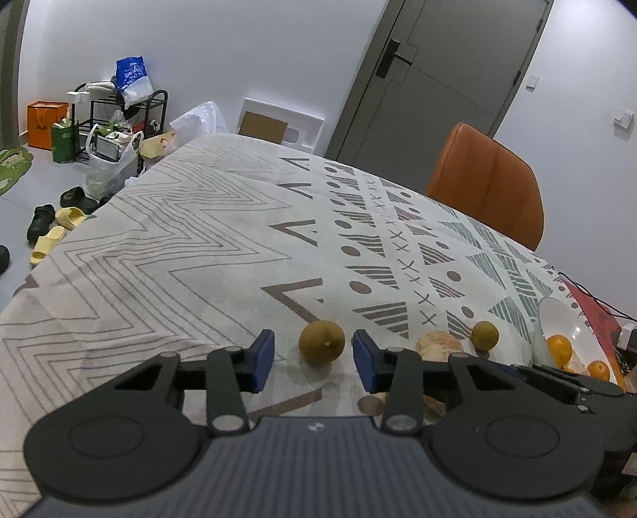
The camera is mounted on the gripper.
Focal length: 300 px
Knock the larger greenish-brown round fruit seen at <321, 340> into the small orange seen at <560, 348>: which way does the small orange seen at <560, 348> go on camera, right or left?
Right.
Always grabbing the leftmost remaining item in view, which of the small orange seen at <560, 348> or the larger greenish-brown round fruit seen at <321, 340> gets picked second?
The small orange.
